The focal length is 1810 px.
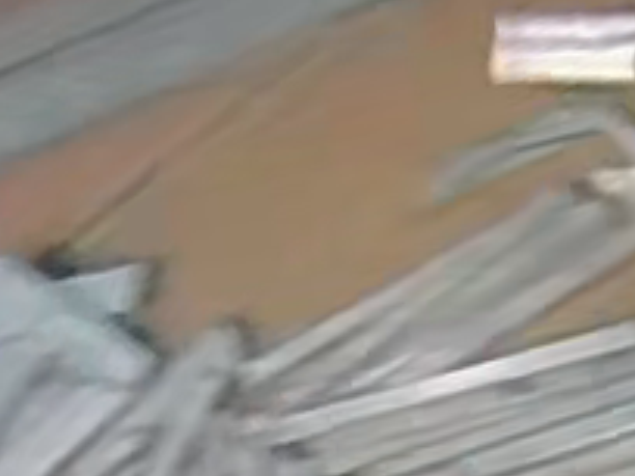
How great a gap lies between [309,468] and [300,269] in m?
0.118

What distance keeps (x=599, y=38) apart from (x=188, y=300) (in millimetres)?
263

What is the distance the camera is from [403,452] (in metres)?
0.823

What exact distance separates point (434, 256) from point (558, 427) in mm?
110

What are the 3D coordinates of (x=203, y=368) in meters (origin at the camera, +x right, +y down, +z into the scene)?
(-0.053, 0.061, 0.839)

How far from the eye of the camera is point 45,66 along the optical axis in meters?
0.935

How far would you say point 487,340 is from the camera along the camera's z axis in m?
0.860

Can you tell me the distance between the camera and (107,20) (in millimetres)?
954

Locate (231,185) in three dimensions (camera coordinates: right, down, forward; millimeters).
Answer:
(-43, -26, 905)

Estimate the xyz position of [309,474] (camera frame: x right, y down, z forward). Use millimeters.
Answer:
(-4, 107, 816)

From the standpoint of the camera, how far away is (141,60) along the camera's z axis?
0.941 m

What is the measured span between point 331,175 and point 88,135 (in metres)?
0.124

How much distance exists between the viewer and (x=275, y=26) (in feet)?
3.148

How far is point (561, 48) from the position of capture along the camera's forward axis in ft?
2.356

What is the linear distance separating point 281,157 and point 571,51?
232 millimetres

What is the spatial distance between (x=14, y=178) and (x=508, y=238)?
245mm

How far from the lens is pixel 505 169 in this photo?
35.55 inches

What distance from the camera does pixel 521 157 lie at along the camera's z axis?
909 mm
